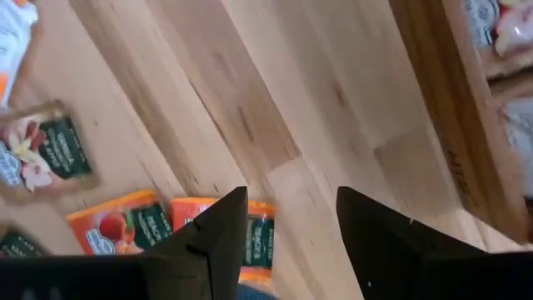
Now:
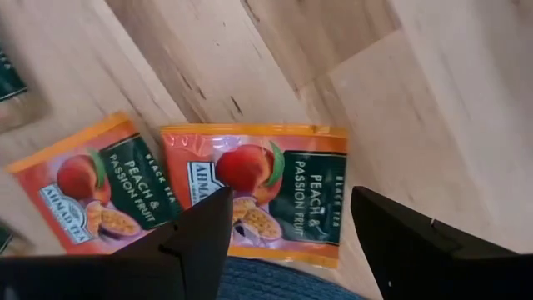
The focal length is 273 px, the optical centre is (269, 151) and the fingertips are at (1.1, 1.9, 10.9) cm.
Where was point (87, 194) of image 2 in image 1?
[118, 236]
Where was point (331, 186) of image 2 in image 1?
[266, 234]
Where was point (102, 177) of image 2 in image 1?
[130, 225]
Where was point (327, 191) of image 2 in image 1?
[264, 238]
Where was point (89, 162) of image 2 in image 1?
[123, 216]
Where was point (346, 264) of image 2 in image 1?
[276, 282]
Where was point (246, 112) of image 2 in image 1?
[221, 192]
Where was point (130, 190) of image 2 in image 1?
[147, 234]
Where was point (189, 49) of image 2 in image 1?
[191, 157]
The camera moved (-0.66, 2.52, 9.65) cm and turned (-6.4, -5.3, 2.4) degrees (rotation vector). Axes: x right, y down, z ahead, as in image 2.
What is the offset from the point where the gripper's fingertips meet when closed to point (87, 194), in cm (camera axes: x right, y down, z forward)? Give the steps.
Same point in image 1: (118, 236)
Lens distortion: small
Without the rotation = (118, 236) rotated by (6.4, 5.3, -2.4) degrees = (156, 206)
Shift in x = 156 - 87 = 69 px
Pixels from centre = 156 - 269 = -113 px
Depth = (focal length * move right - pixels from centre * move ahead) / shift = (273 * (-0.66) - (-113) * 9.65) / 69 = (-180.18 - (-1090.45)) / 69 = 910.27 / 69 = 13.2 cm
Right of the camera ≈ -9.0 cm
Down from the camera ≈ 2.1 cm
From the fingertips = (right, down, depth) - fingertips = (-9.0, 2.1, 13.2) - (1.1, 1.9, 10.9) = (-10.1, 0.2, 2.3) cm
Would closing now pinch that exact spot? no
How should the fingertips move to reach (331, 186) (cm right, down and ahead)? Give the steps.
Same point in image 1: (266, 234)
Lens distortion: small
Without the rotation = (266, 234) rotated by (6.4, 5.3, -2.4) degrees = (294, 201)
Shift in x = 294 - 331 = -37 px
Pixels from centre = 294 - 269 = 25 px
Depth = (focal length * move right - pixels from centre * move ahead) / shift = (273 * (-0.66) - 25 * 9.65) / (-37) = (-180.18 - 241.25) / (-37) = -421.43 / (-37) = 11.4 cm
Right of the camera = (x - centre x) * depth / focal length = (331 - 269) * 11.4 / 273 = 2.6 cm
Down from the camera = (y - centre y) * depth / focal length = (186 - 151) * 11.4 / 273 = 1.5 cm
From the fingertips = (right, down, depth) - fingertips = (2.6, 1.5, 11.4) - (1.1, 1.9, 10.9) = (1.5, -0.4, 0.5) cm
Would closing now pinch that exact spot? maybe
